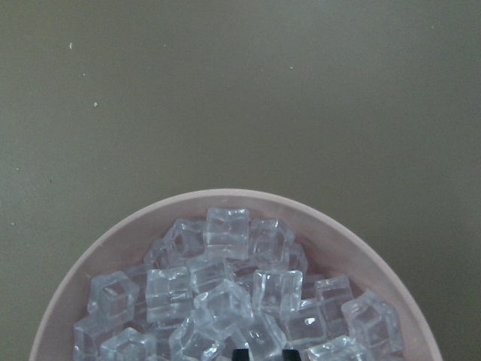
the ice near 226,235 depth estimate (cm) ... 19.6
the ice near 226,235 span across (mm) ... 25
